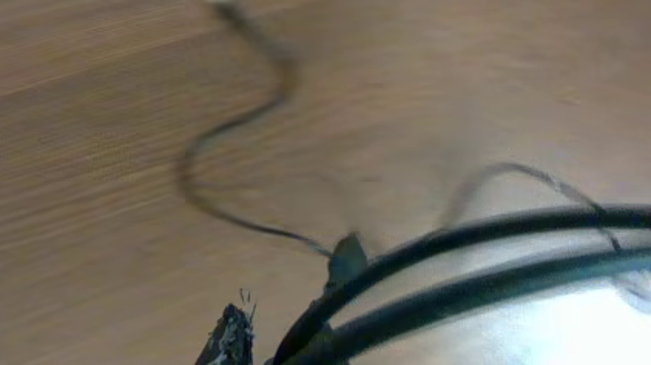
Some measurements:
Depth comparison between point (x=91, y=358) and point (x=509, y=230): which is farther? Farther: point (x=509, y=230)
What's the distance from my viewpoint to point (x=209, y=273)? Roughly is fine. 35cm, roughly.
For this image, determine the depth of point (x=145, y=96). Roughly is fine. Its depth is about 35cm.
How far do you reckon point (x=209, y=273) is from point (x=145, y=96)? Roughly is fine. I get 13cm.
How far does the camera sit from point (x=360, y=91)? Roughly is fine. About 39cm.
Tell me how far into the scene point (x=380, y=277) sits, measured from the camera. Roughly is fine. Roughly 38cm from the viewpoint.
